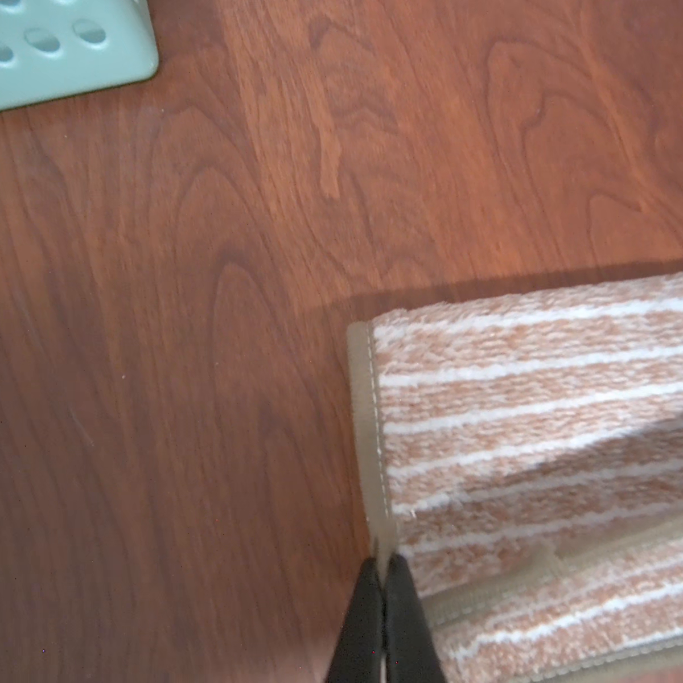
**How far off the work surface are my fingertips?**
3.6 centimetres

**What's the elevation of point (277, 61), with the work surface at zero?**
0.0 centimetres

